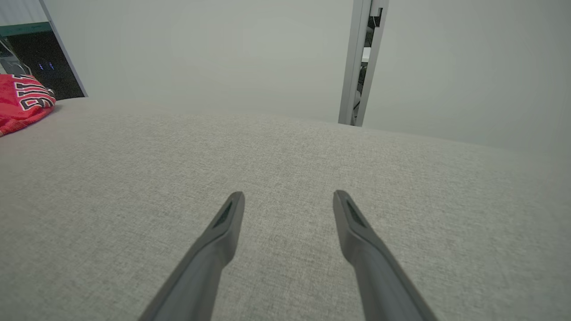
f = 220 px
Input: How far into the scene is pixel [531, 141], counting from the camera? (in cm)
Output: About 47.6 cm.
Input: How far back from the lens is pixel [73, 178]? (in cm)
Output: About 19.2 cm.
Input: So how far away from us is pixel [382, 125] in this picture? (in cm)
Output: About 58.4 cm.
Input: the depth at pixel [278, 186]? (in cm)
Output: About 18.3 cm.
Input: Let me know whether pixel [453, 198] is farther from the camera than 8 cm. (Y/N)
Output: Y.
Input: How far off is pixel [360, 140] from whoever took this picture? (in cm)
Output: About 26.6 cm.
